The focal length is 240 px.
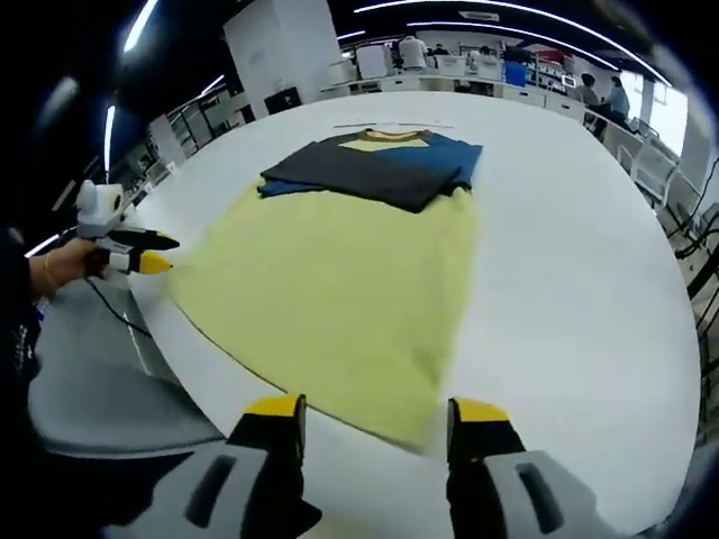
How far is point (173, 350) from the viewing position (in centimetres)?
17.2

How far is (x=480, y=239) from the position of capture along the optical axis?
0.187 meters

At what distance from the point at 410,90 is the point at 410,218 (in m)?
2.312

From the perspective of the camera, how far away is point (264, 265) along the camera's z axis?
0.702 feet

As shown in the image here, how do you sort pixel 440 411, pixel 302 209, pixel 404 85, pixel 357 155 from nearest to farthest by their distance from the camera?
pixel 440 411 < pixel 302 209 < pixel 357 155 < pixel 404 85

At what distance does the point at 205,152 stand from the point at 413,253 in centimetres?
153.0

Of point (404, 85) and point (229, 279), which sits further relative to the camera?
point (404, 85)

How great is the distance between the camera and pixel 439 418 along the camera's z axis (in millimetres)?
114

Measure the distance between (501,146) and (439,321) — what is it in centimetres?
35.3

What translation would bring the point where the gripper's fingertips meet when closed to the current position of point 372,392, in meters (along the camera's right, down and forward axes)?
(-0.011, 0.007, 0.002)

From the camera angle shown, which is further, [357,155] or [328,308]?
[357,155]

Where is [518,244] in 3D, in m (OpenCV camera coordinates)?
(0.129, -0.038, 0.177)

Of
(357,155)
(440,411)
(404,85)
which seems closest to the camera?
(440,411)

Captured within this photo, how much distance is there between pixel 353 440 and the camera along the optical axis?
11.4cm

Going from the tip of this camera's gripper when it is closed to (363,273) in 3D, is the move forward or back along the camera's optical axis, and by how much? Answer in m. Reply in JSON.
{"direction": "forward", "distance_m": 0.058}

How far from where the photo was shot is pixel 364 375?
137 mm

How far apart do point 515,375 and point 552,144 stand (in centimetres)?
49.6

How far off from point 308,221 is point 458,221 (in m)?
0.155

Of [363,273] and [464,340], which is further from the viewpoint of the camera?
[363,273]

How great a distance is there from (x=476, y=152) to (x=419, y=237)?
8.32 inches

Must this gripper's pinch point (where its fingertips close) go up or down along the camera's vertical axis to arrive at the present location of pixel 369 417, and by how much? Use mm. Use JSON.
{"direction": "down", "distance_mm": 19}

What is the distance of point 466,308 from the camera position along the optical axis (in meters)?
0.152

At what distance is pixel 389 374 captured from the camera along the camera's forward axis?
135 millimetres

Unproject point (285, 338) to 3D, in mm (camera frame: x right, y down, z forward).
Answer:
(-62, 37, 161)

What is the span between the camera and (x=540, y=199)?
210mm

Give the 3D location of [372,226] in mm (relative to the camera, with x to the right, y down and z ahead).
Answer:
(1, -58, 219)

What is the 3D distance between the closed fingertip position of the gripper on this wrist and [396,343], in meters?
0.028
